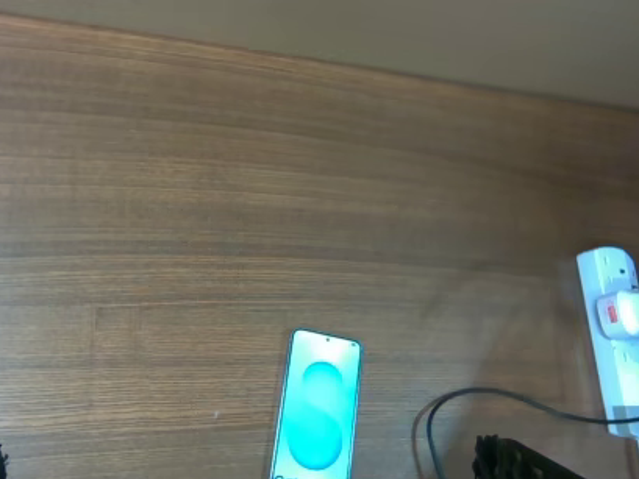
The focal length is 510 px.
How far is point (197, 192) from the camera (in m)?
0.485
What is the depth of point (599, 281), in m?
0.557
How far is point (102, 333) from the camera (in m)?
0.428
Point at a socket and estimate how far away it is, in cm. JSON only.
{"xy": [608, 272], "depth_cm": 55.9}
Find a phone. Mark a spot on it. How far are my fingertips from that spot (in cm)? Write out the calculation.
Where the fingertips would meet: at (244, 461), depth ≈ 9.5 cm
Phone: at (316, 423), depth ≈ 44.8 cm
Forward = object depth - fingertip depth = 44.8 - 9.5 = 35.3 cm
Right of the fingertips ≈ 6.0 cm
Down from the fingertips ≈ 9.1 cm
Total distance = sqrt(forward^2 + right^2 + down^2) = sqrt(35.3^2 + 6.0^2 + 9.1^2) = 36.9 cm
